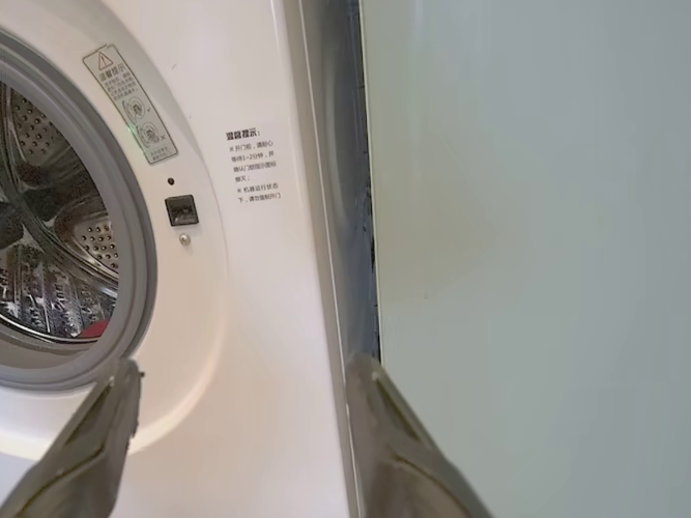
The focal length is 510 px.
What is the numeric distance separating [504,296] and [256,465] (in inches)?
10.19

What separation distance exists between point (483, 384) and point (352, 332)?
10.3 centimetres

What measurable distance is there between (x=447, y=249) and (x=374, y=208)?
0.181 feet

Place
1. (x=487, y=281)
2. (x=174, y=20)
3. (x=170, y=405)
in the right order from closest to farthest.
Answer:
(x=174, y=20), (x=487, y=281), (x=170, y=405)

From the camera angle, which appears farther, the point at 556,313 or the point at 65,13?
the point at 556,313

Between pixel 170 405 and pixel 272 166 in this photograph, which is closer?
pixel 272 166

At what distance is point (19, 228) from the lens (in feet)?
2.155

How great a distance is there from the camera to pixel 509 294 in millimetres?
368

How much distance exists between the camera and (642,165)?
33.0cm

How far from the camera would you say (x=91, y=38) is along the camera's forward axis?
1.025ft

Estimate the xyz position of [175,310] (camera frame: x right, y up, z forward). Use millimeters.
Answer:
(-139, -42, 403)

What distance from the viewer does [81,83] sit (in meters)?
0.325

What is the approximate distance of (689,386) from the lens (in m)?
0.395

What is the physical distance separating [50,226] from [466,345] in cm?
61.5

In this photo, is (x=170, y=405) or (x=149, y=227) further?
(x=170, y=405)

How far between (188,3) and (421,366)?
0.292 metres

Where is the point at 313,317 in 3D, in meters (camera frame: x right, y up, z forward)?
(-0.024, -0.043, 0.376)

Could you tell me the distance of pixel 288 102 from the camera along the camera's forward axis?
1.018 ft

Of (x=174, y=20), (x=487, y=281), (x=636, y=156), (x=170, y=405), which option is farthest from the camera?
(x=170, y=405)

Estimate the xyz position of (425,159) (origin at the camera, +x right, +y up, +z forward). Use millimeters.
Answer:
(47, 60, 330)

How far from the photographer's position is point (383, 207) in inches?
13.50

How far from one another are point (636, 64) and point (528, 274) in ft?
0.426

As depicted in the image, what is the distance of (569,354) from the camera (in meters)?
0.387
